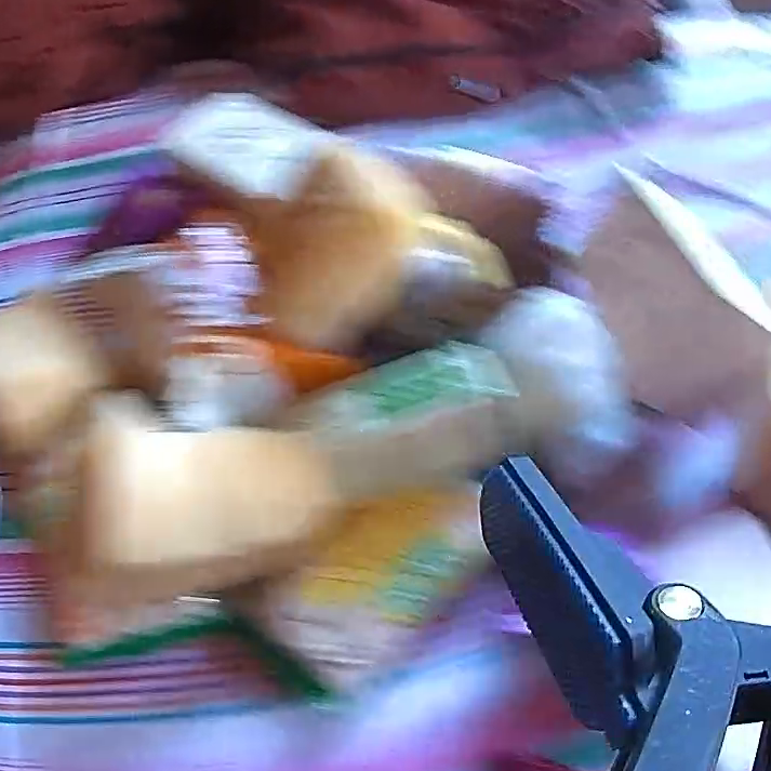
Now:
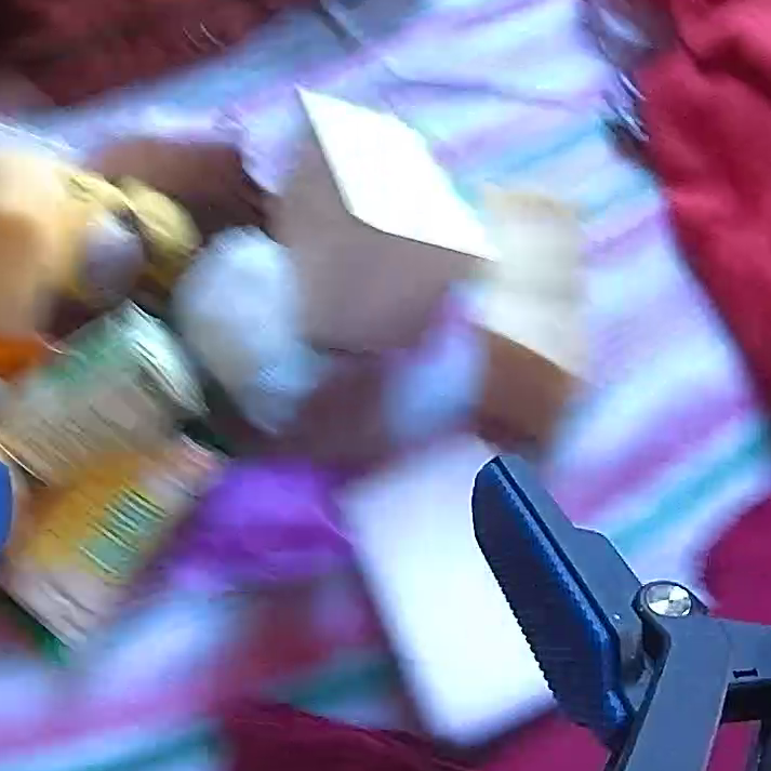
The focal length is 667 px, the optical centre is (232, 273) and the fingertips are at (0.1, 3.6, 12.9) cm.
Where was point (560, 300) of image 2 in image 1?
out of view
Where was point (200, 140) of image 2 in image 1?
[514, 186]
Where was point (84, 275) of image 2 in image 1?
[406, 298]
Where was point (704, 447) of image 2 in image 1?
out of view
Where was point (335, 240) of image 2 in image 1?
[654, 308]
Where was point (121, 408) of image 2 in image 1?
[441, 441]
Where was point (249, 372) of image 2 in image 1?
[570, 422]
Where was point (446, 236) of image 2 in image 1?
[767, 322]
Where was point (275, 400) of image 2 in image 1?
[588, 454]
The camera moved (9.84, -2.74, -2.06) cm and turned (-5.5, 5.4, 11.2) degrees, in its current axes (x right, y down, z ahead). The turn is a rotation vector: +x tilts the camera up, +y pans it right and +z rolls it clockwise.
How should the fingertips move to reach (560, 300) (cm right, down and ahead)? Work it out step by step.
Same point in image 1: out of view, so can't triangulate
Depth by eye ≈ 22.6 cm
Right of the camera ≈ 12.2 cm
Down from the camera ≈ 1.0 cm
From the fingertips = (right, down, depth) - fingertips = (12.2, 1.0, 22.6) - (0.1, 3.6, 12.9) = (12.1, -2.6, 9.7) cm
Between the fingers? no
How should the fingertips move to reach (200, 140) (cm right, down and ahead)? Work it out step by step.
Same point in image 1: (514, 186)
Lens distortion: too large to triangulate
Depth by eye ≈ 29.8 cm
Right of the camera = (x - centre x) * depth / focal length = (200 - 232) * 29.8 / 667 = -1.4 cm
Down from the camera = (y - centre y) * depth / focal length = (140 - 273) * 29.8 / 667 = -5.9 cm
From the fingertips = (right, down, depth) - fingertips = (-1.4, -5.9, 29.8) - (0.1, 3.6, 12.9) = (-1.5, -9.5, 16.9) cm
Between the fingers? no
